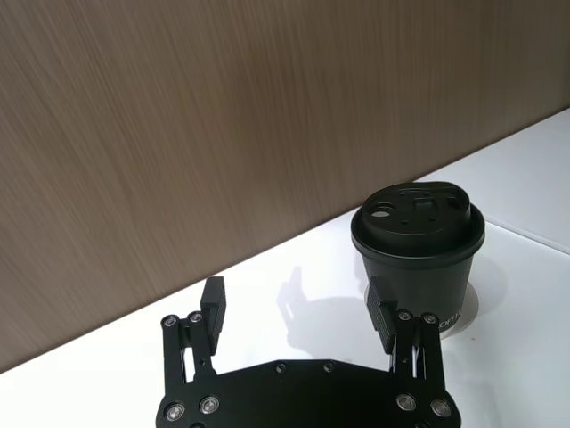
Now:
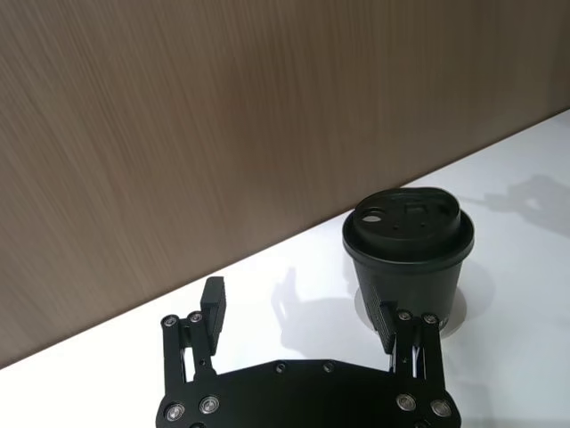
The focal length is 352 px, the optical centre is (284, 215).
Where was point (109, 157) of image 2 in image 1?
[118, 157]
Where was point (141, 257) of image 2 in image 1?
[151, 255]
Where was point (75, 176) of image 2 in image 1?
[85, 177]
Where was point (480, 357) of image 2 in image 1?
[492, 354]
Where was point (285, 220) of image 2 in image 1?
[294, 217]
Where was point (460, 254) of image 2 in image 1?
[470, 249]
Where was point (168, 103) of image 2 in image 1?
[175, 103]
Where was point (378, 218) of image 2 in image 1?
[387, 213]
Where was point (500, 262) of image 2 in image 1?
[513, 257]
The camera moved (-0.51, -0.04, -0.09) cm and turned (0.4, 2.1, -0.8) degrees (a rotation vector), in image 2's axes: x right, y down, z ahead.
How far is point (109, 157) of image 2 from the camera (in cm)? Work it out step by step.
In image 1: (118, 157)
Lens distortion: small
Corrected for the turn = (118, 157) rotated by (-0.4, -2.1, 0.8) degrees = (103, 156)
Disparity in x = 103 - 109 = -6 px, too small to triangulate
Depth by eye ≈ 30.9 cm
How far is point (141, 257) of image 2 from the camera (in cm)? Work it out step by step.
In image 1: (151, 255)
Lens distortion: small
Corrected for the turn = (151, 255) rotated by (-0.4, -2.1, 0.8) degrees = (135, 256)
Disparity in x = 135 - 141 = -6 px, too small to triangulate
Depth by eye ≈ 35.9 cm
